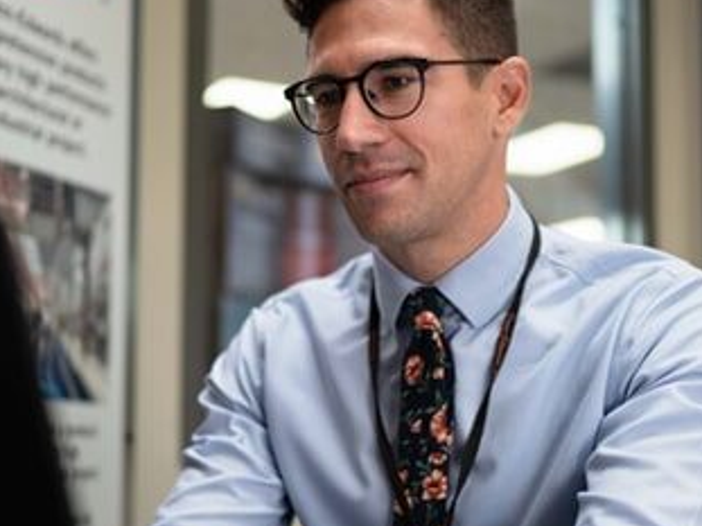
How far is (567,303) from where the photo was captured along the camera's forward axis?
1.39m

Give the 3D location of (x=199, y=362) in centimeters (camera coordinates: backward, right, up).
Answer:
(-243, -28, -19)

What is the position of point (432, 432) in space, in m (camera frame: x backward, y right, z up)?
(-1.32, 0.08, -0.17)

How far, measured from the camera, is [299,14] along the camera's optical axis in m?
1.54

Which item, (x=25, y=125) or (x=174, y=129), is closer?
(x=25, y=125)

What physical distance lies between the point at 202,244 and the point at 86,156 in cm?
35

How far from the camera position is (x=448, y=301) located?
1.42 meters

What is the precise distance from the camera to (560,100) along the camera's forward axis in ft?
10.2

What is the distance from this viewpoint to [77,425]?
2120 millimetres

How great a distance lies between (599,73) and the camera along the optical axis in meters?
3.20

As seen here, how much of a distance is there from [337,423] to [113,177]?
0.98 meters

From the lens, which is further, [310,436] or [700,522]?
[310,436]

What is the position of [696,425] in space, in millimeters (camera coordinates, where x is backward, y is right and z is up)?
(-1083, 286, -135)

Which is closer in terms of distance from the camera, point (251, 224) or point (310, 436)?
point (310, 436)

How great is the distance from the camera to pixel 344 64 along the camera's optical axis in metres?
1.42

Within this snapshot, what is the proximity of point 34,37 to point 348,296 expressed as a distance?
0.82 metres

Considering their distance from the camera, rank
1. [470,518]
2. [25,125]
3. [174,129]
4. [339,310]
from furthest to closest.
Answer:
1. [174,129]
2. [25,125]
3. [339,310]
4. [470,518]

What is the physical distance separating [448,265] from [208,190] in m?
1.12

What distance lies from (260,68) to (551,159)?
2.71ft

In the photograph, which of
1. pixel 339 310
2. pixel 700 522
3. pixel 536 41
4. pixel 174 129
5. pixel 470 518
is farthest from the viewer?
pixel 536 41

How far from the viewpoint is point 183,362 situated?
2410mm

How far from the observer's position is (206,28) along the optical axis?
2.54 m

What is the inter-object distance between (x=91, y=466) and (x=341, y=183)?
938 millimetres
